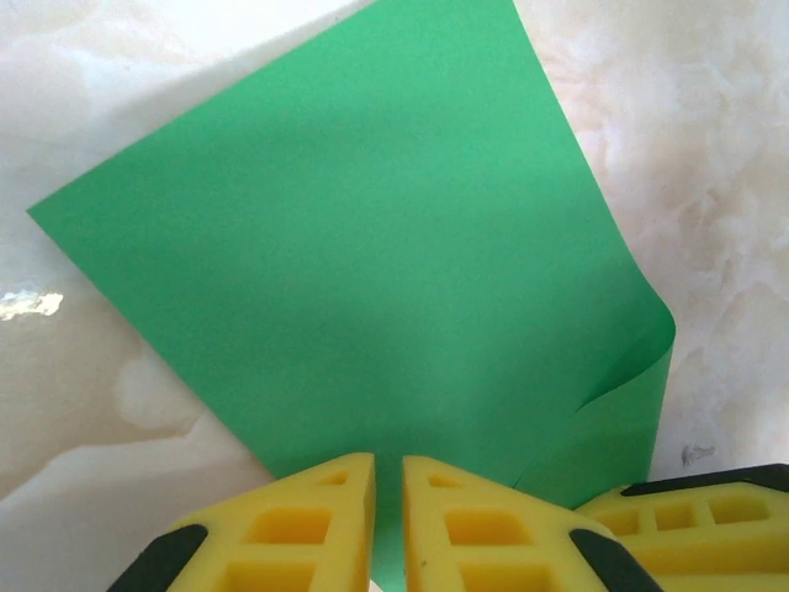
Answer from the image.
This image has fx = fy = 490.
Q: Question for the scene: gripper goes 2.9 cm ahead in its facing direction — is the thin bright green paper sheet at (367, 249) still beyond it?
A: No.
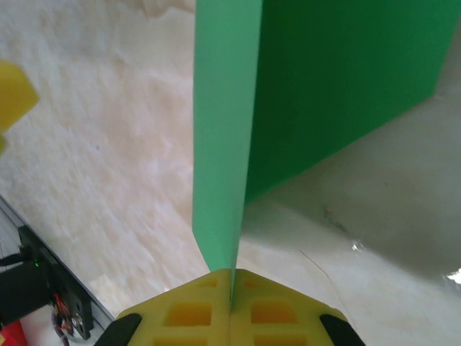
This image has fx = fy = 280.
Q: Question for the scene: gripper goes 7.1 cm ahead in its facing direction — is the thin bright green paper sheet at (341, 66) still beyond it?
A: No.
